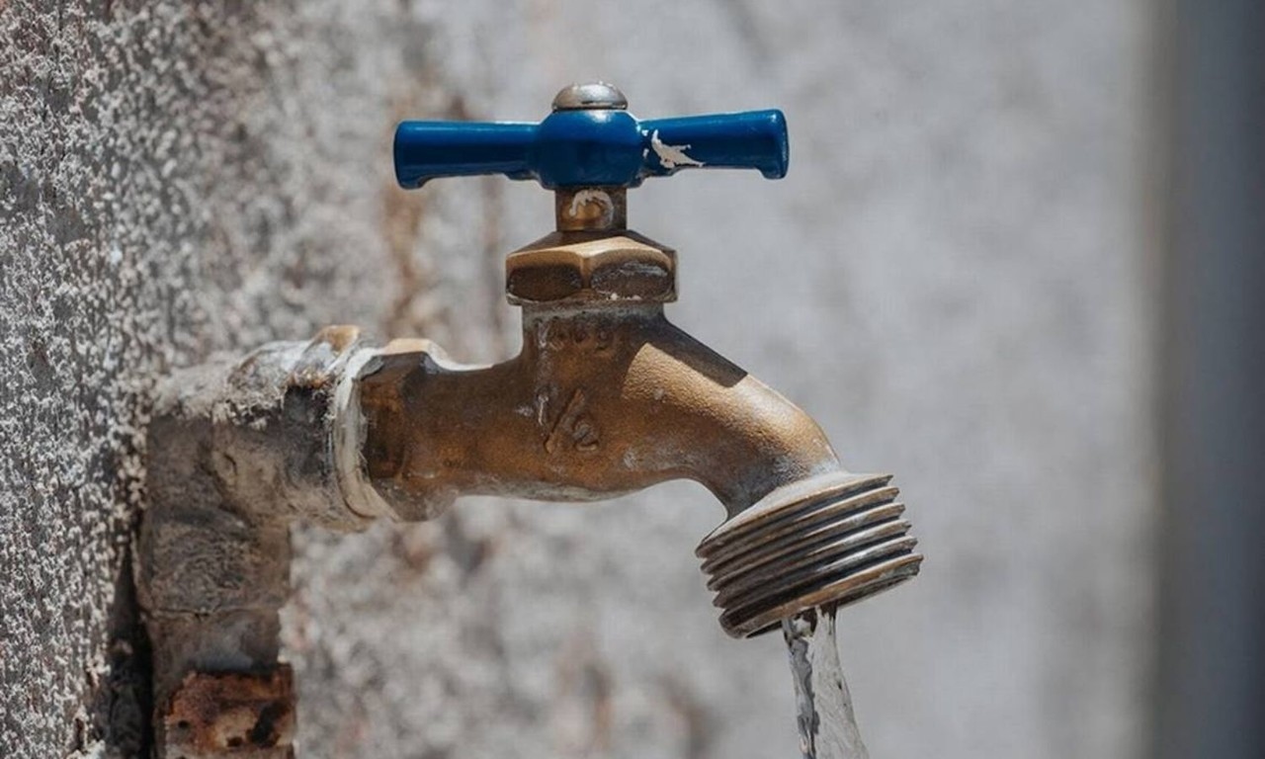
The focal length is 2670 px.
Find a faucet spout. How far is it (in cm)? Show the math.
Position in the image: (636, 442)
Edge pixels: (364, 370), (913, 541)
Apparent span = √((913 − 364)² + (541 − 370)²) = 575 px
Real span ≈ 7.6 cm
Distance from the camera = focal length × real span / apparent span = 2670 × 7.6 / 575 = 35.3 cm
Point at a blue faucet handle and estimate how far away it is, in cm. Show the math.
Position in the image: (588, 145)
Edge pixels: (395, 149), (786, 138)
Apparent span = √((786 − 395)² + (149 − 138)²) = 391 px
Real span ≈ 5.1 cm
Distance from the camera = focal length × real span / apparent span = 2670 × 5.1 / 391 = 34.8 cm
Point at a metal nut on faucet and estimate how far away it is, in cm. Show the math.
Position in the image: (591, 270)
Edge pixels: (505, 272), (676, 269)
Apparent span = √((676 − 505)² + (272 − 269)²) = 171 px
Real span ≈ 2.2 cm
Distance from the camera = focal length × real span / apparent span = 2670 × 2.2 / 171 = 34.4 cm
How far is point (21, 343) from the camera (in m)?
0.35
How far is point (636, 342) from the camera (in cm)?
35.1
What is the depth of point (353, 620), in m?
0.45
